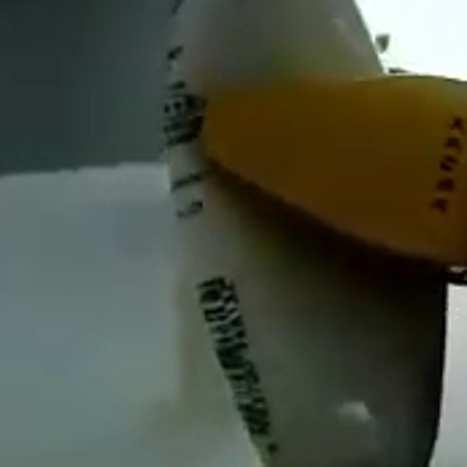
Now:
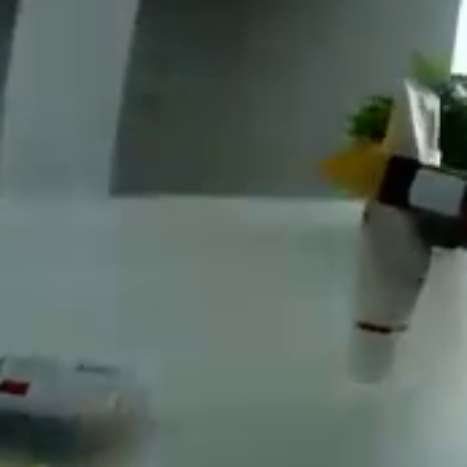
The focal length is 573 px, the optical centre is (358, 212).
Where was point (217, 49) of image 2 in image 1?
[62, 9]
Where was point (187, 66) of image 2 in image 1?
[33, 29]
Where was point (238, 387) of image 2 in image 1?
out of view
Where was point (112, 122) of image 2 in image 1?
out of view
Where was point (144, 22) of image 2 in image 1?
out of view
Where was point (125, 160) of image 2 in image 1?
out of view
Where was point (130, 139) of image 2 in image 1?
out of view
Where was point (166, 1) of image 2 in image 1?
out of view
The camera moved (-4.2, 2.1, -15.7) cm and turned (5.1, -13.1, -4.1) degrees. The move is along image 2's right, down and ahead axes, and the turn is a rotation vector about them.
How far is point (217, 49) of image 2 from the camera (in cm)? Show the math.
In image 1: (62, 9)
Lens distortion: too large to triangulate
Depth ≈ 315.3 cm
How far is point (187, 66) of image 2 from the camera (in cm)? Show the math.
In image 1: (33, 29)
Lens distortion: too large to triangulate
Depth ≈ 327.8 cm
